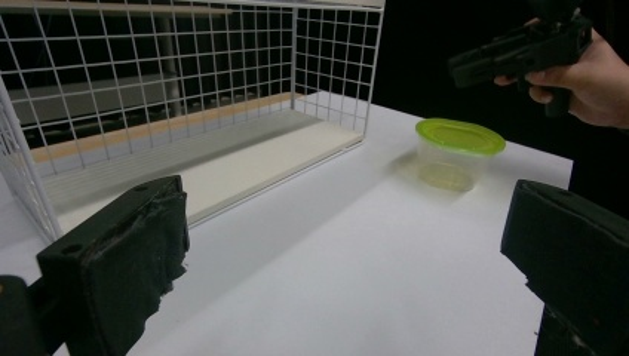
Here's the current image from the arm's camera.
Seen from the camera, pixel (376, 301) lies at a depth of 0.24 meters.
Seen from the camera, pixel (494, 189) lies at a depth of 0.40 meters.
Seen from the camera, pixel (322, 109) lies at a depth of 0.62 meters.
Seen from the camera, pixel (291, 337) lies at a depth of 0.21 meters.
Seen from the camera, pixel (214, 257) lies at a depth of 0.27 meters.
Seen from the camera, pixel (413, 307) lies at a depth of 0.24 meters.
